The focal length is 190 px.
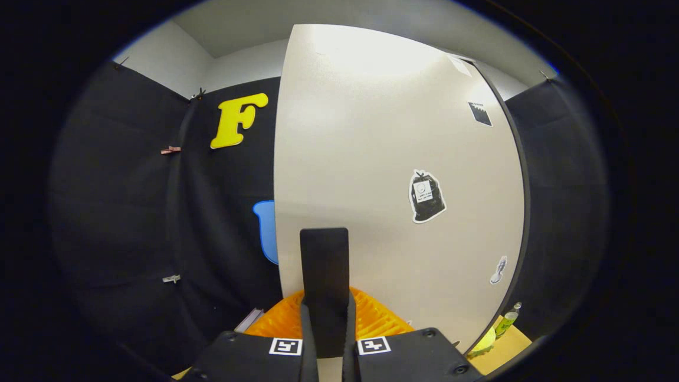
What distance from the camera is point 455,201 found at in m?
0.151

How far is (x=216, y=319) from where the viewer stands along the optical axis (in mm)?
561

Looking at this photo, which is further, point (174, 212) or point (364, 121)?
point (174, 212)

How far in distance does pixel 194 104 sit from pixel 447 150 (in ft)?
4.048

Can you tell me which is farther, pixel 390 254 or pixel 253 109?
pixel 253 109

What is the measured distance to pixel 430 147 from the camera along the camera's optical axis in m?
0.153

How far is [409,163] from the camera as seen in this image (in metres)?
0.150

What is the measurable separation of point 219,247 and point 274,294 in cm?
30.7

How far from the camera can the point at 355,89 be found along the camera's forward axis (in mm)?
152

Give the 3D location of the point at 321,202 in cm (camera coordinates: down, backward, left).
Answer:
(1.0, -14.3, 1.3)

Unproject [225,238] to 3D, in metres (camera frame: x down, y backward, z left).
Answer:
(0.207, -0.641, 0.448)

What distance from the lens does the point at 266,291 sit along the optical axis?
0.625 m

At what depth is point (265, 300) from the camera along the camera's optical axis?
616mm

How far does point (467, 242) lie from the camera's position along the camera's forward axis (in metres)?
0.149

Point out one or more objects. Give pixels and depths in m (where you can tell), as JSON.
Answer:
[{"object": "flat dark handle", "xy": [325, 281]}, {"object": "shoe cabinet door", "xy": [373, 134], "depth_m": 0.150}, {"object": "green bottle", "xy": [507, 321]}]

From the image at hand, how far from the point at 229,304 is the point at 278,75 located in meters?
1.340

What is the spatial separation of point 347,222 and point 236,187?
71.7 cm
